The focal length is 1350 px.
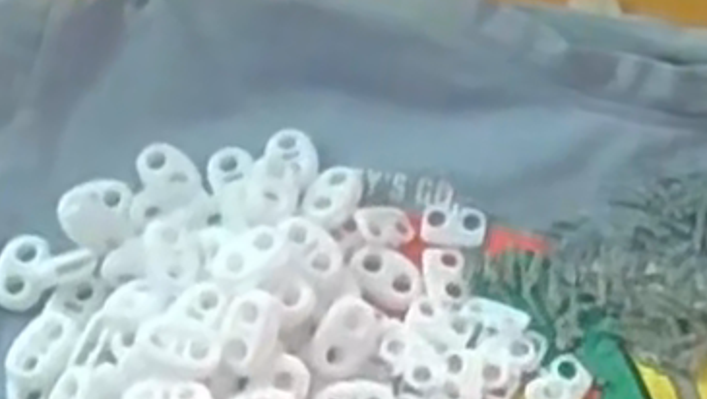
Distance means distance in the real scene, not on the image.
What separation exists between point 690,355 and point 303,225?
112 millimetres

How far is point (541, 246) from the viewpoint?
384mm

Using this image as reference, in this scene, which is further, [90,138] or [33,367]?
[90,138]

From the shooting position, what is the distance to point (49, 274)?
0.384 m

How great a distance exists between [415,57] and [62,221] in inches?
4.51

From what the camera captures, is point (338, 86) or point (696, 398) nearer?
point (696, 398)

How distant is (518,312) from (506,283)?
10 mm

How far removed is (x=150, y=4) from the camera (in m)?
0.412

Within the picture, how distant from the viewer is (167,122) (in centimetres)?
40.6

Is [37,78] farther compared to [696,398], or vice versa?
[37,78]

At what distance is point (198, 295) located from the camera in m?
0.363

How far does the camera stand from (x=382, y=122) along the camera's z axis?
0.402 m

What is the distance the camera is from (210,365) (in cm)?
35.1

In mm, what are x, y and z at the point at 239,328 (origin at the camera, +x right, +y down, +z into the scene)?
(-30, 34, 351)

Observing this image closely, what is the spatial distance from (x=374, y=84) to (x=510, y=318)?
0.277 feet

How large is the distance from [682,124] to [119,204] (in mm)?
167

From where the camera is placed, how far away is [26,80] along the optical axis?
1.320 ft

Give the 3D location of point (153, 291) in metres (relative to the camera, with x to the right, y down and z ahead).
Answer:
(-0.054, 0.025, 0.364)

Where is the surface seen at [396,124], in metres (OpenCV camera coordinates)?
(0.013, -0.022, 0.402)

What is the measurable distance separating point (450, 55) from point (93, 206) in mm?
114

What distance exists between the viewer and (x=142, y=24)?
0.411 meters
